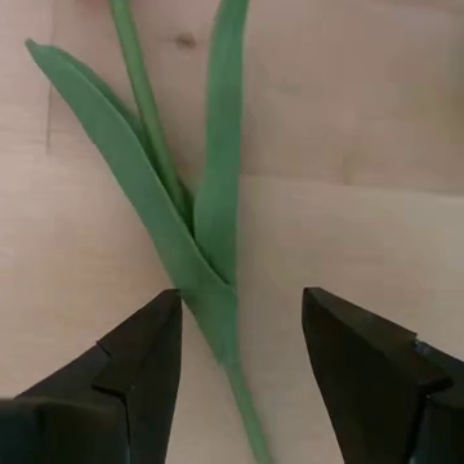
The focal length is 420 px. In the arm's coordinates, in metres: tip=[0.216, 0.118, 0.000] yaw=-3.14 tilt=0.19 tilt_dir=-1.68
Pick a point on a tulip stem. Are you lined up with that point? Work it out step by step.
Tulip stem: pixel (224, 316)
Where the gripper would land: (237, 298)
Error right in the image: about -0.003 m
Error up in the image: about -0.006 m
Image right, in the arm's axes = (cos(yaw), sin(yaw)) = (cos(-3.14), sin(-3.14)) = (-1.000, -0.002)
Image up, in the arm's axes = (-sin(yaw), cos(yaw)) = (0.002, -1.000)
Move = error right * image right + error up * image up = -0.003 * (-1.000, -0.002) + (-0.006) * (0.002, -1.000) = (0.003, 0.006) m
Target = tip + move = (0.216, 0.118) + (0.003, 0.006) = (0.219, 0.124) m
Distance to move = sqrt(0.003^2 + 0.006^2) = 0.007 m
Lined up (within 0.02 m)? 0.007 < 0.02, so yes
